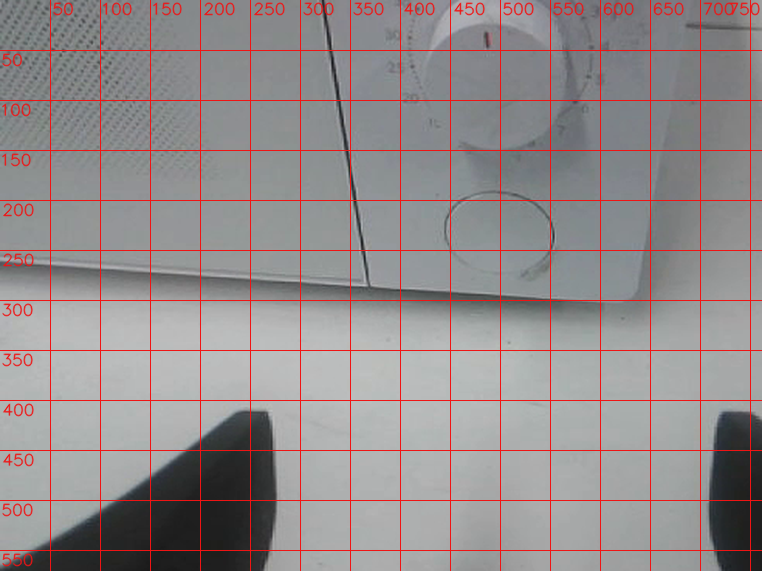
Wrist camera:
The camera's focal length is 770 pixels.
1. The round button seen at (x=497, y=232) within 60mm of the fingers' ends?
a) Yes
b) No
b)
